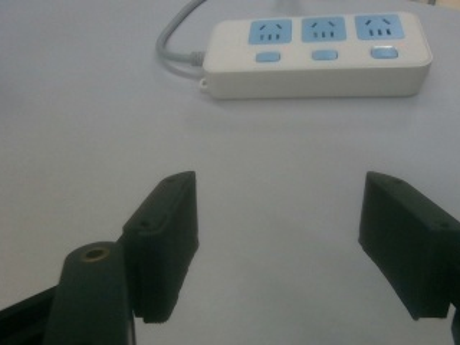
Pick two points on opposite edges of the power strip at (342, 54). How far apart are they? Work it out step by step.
Physical size ≈ 16.3 cm
Edges: (205, 57), (429, 53)
Size in the image = √((429 - 205)² + (57 - 53)²) = 224 px
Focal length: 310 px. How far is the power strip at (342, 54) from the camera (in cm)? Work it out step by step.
Distance = focal length · physical size / size in the image = 310 · 16.3 / 224 = 22.6 cm
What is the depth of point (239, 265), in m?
0.177
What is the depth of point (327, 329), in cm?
15.4
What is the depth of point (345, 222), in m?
0.185
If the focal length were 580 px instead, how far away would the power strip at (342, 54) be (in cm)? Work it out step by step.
Distance = focal length · physical size / size in the image = 580 · 16.3 / 224 = 42.2 cm
